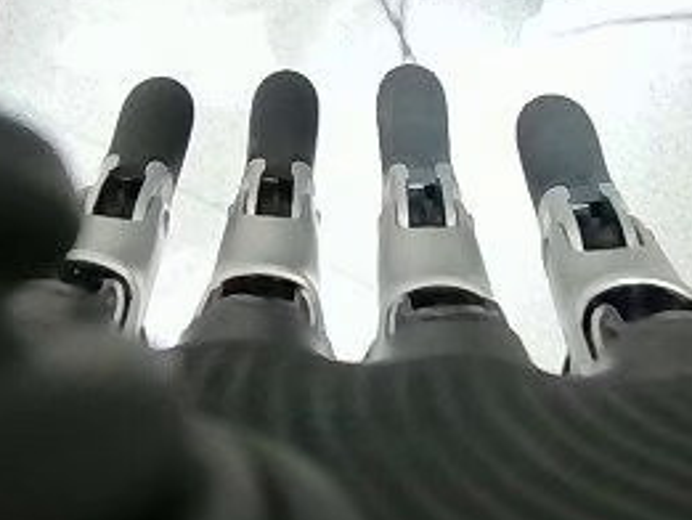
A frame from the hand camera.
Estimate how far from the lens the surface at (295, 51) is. 20.4 in.
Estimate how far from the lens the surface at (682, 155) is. 20.2 in.
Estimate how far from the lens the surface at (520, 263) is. 21.4 in.
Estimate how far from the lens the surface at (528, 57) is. 20.0 in.
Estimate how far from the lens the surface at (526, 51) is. 19.9 in.
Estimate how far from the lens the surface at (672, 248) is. 20.8 in.
